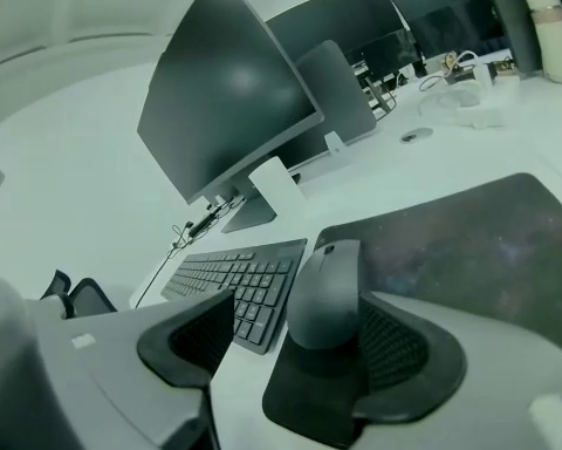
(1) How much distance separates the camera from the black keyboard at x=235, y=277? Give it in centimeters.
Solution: 24.8 cm.
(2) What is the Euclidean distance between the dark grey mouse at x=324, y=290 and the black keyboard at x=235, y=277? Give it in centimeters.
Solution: 15.8 cm.
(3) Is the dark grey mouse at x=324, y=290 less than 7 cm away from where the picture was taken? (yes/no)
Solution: No.
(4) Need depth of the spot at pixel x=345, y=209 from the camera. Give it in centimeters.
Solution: 24.0 cm.
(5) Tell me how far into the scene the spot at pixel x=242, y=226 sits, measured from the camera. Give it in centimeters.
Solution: 42.0 cm.
